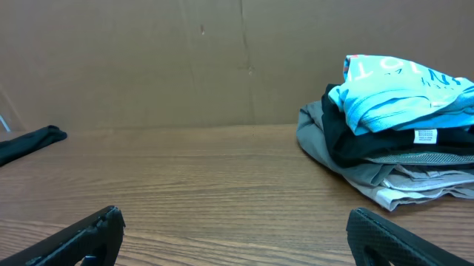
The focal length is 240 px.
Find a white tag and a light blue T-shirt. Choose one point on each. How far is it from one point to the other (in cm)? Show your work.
White tag: at (425, 135), depth ≈ 29.8 cm
Light blue T-shirt: at (395, 95), depth ≈ 32.0 cm
Difference in the image plane ≈ 5.8 cm
Depth difference = 32.0 − 29.8 = 2.2 cm
Straight-line distance = √(difference in the image plane² + depth difference²) = √(5.8² + 2.2²) = 6.2 cm
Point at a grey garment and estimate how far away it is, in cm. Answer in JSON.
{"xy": [367, 174], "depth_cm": 32.8}
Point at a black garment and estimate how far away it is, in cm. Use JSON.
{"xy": [18, 147], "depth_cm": 64.5}
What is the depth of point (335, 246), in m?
0.288
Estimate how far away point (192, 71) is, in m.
0.630
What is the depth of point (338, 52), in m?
0.547
